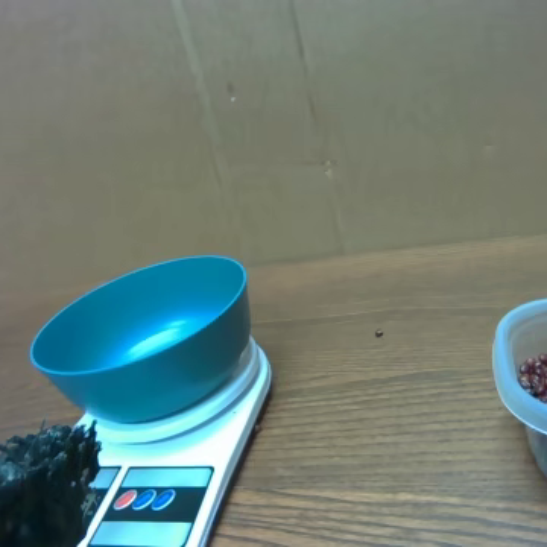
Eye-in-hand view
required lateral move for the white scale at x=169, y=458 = left
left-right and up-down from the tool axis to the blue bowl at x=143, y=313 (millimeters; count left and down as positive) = (179, 152)
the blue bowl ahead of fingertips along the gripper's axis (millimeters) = 321
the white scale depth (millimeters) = 342
